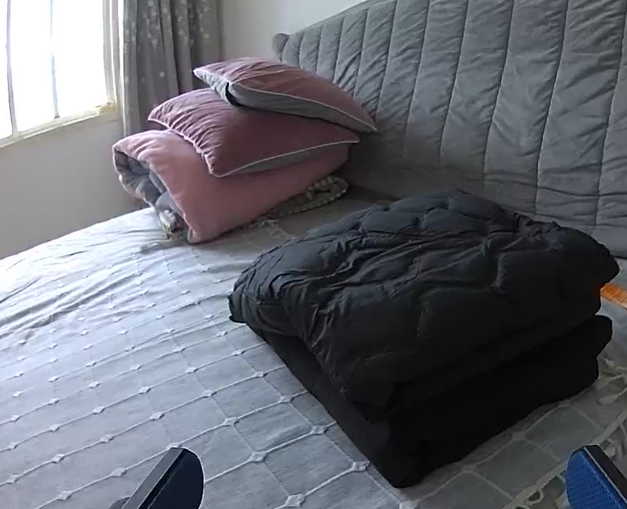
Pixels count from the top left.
how far away is the folded black quilted jacket seen at (428, 323) from the camera in this shot Estimated at 1.0 feet.
What is the true 3D distance from the grey bed seen at (116, 365) to the point at (327, 172)? ~2.8 feet
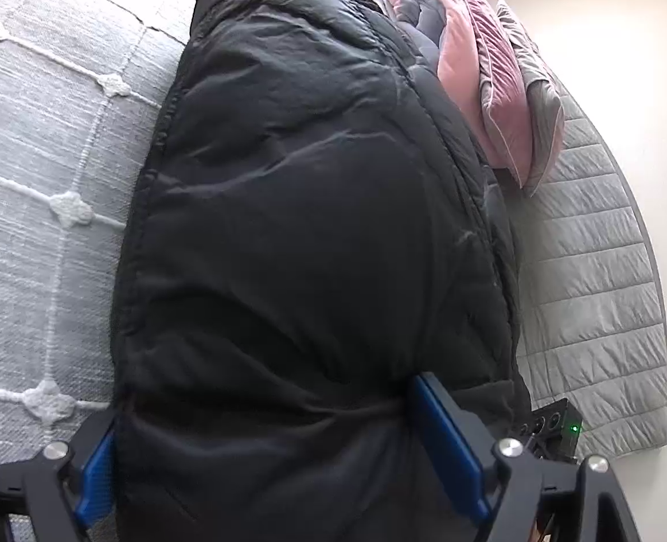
how far away is the point at (266, 67) from the camera in this shot Estimated at 0.3 feet.
What is the true 3D distance from the black puffy quilted jacket seen at (313, 244) to the point at (266, 67)? ~0.2 feet
